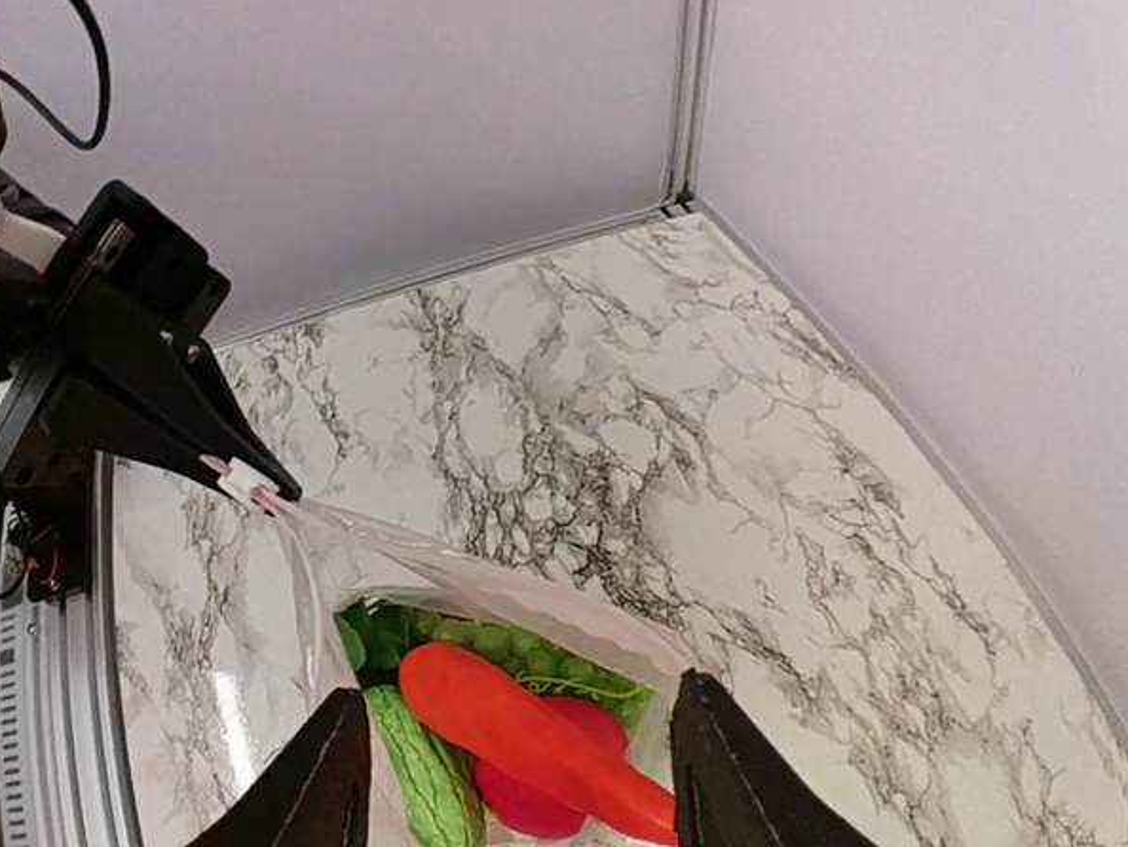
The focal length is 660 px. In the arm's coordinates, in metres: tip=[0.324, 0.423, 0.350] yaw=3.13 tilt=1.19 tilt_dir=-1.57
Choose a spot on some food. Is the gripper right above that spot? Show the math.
Food: pixel (456, 694)
Going straight down, the gripper lands at: (532, 818)
Gap right in the picture ≈ -0.032 m
Gap up in the picture ≈ 0.054 m
Picture right, in the arm's axes = (cos(yaw), sin(yaw)) = (cos(3.13), sin(3.13)) = (-1.000, 0.012)
Picture up, in the arm's axes = (-sin(yaw), cos(yaw)) = (-0.012, -1.000)
Move = gap right × picture right + gap up × picture up = -0.032 × (-1.000, 0.012) + 0.054 × (-0.012, -1.000) = (0.031, -0.054) m
Target = tip + move = (0.324, 0.423) + (0.031, -0.054) = (0.355, 0.369) m
Length of the move = √(0.031² + (-0.054)²) = 0.062 m
Lined up (within 0.02 m)? 0.062 ≥ 0.02, so no
